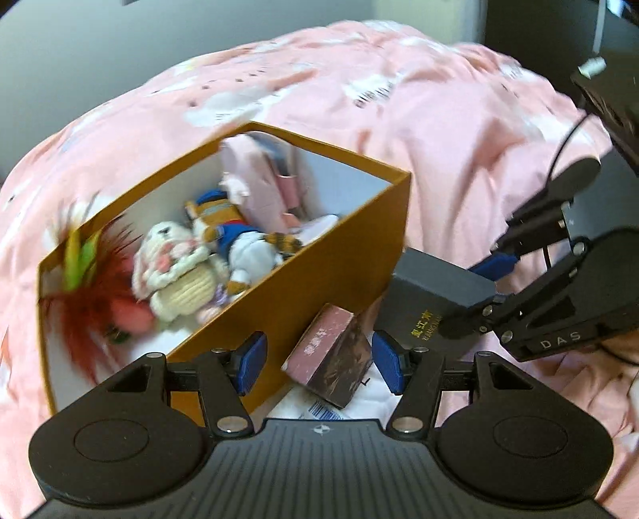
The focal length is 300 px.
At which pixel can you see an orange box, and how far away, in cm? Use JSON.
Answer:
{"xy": [319, 263], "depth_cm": 17.6}

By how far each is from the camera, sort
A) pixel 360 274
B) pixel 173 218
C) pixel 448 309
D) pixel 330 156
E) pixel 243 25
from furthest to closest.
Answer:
pixel 243 25 → pixel 173 218 → pixel 330 156 → pixel 360 274 → pixel 448 309

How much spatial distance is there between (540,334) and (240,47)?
1.170m

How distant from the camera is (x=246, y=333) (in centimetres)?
15.7

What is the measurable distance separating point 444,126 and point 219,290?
277 millimetres

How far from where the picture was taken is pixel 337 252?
0.601ft

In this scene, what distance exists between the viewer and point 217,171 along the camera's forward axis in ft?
1.014

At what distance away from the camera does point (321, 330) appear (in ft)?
0.628

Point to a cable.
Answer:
(559, 151)

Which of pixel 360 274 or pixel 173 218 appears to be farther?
pixel 173 218

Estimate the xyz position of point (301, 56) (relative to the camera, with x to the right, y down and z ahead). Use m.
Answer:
(-0.056, -0.615, 0.716)

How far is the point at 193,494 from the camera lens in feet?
0.126

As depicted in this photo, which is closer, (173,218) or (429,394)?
(429,394)

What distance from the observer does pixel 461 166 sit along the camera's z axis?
244 mm

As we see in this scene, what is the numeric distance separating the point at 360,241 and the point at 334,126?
12.18 inches

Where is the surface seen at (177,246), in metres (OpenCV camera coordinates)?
(-0.123, -0.016, 0.235)

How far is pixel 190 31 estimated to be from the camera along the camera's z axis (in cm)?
125.0

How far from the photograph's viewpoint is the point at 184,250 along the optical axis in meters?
0.232

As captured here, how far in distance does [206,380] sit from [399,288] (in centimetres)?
13.7
